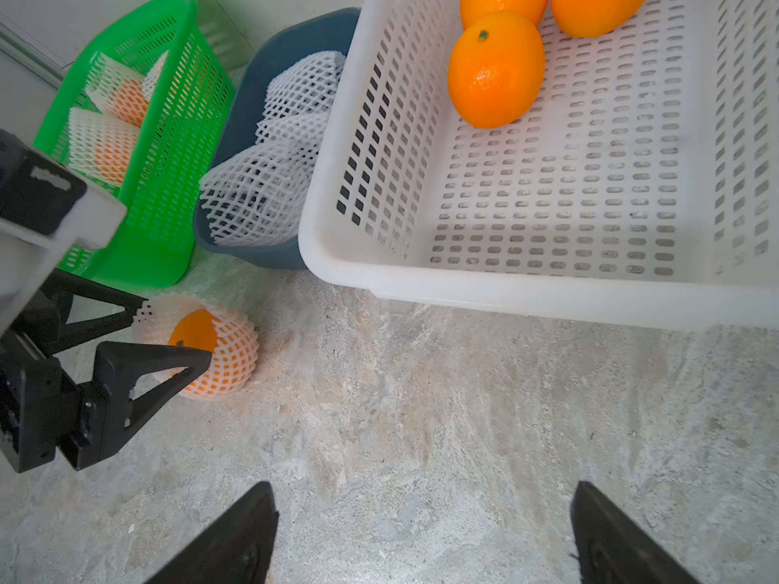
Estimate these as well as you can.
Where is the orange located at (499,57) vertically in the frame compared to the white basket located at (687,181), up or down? Up
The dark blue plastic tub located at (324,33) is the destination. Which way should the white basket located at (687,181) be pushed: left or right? Left
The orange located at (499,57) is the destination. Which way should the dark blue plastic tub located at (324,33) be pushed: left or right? Right
